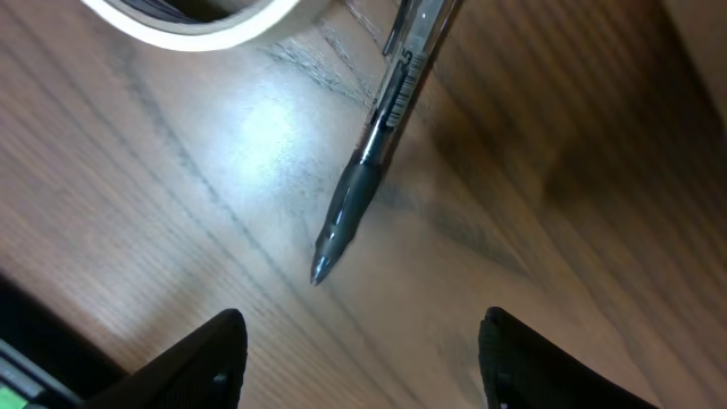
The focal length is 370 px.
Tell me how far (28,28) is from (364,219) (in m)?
0.137

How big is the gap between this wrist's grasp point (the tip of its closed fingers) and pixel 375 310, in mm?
60

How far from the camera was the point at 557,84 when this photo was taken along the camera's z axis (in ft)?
0.356

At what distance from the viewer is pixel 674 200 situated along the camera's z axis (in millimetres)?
116

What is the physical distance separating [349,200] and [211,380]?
7.2 centimetres

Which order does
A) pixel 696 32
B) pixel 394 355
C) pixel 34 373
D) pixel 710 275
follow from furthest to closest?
1. pixel 34 373
2. pixel 394 355
3. pixel 710 275
4. pixel 696 32

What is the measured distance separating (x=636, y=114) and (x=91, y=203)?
204mm

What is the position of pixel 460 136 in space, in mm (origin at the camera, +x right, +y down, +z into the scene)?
(33, -21, 119)

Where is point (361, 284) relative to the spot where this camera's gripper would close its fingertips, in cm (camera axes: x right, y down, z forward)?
(0.1, -0.2, 5.4)

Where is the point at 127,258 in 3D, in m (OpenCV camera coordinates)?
(-0.105, 0.025, 0.165)

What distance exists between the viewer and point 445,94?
0.115 meters

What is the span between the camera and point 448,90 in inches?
4.50

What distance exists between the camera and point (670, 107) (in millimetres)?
106

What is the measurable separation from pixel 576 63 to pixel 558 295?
0.269ft

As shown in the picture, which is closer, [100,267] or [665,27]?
[665,27]

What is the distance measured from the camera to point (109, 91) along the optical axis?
0.134m

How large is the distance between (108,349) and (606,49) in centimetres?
25.3

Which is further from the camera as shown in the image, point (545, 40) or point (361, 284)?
point (361, 284)

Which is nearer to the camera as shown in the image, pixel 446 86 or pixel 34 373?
pixel 446 86

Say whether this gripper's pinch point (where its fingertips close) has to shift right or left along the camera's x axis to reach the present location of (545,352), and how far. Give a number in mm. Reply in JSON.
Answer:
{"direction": "right", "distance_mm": 37}

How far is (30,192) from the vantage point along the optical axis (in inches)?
6.29

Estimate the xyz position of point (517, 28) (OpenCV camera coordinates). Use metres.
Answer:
(0.045, -0.050, 0.105)

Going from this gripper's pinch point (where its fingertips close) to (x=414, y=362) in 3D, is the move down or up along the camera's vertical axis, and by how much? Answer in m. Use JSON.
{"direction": "down", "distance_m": 0.035}

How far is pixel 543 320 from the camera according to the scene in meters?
0.142

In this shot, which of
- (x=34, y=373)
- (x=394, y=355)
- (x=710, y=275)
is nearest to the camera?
(x=710, y=275)

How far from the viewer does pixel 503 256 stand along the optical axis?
13.4cm

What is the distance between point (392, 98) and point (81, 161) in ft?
0.423
